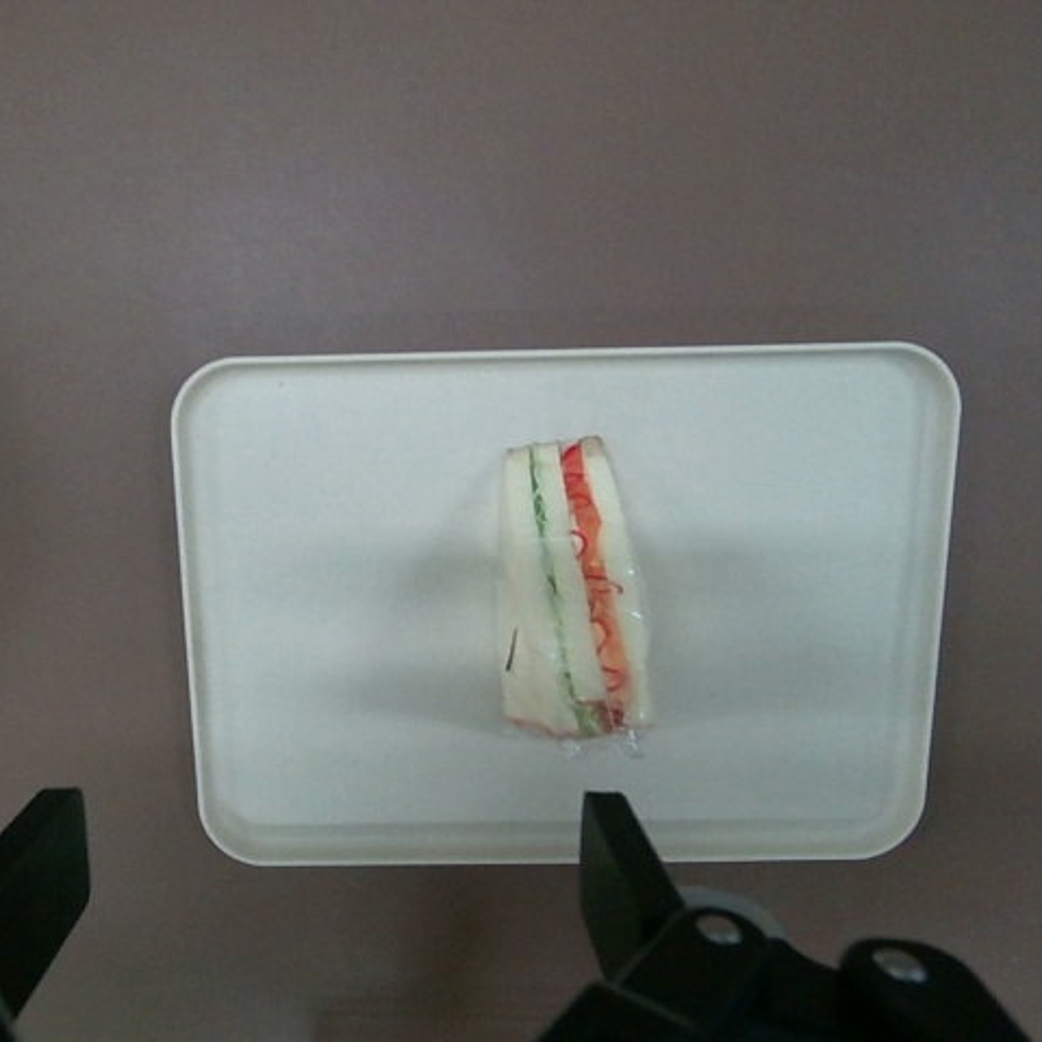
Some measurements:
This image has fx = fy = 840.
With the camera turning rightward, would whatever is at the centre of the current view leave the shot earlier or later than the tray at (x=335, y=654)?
later
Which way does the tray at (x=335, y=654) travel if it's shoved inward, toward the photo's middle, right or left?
right
